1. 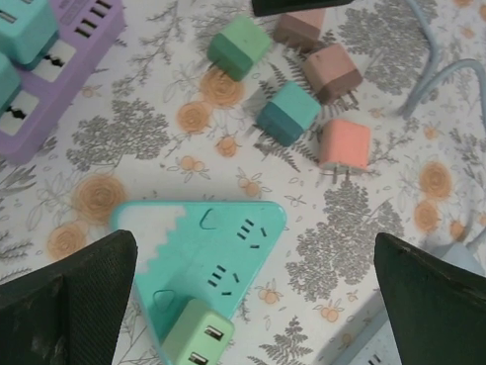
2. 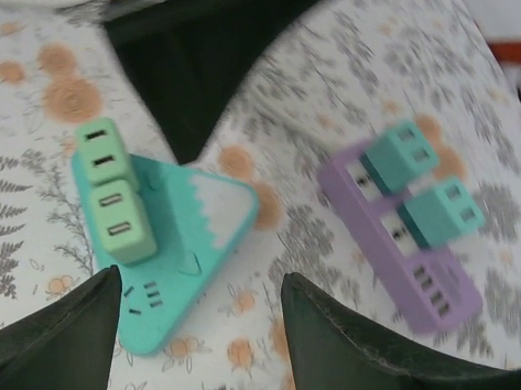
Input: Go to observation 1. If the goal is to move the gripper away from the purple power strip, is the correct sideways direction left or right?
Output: Right.
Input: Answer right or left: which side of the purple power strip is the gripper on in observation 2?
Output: Left.
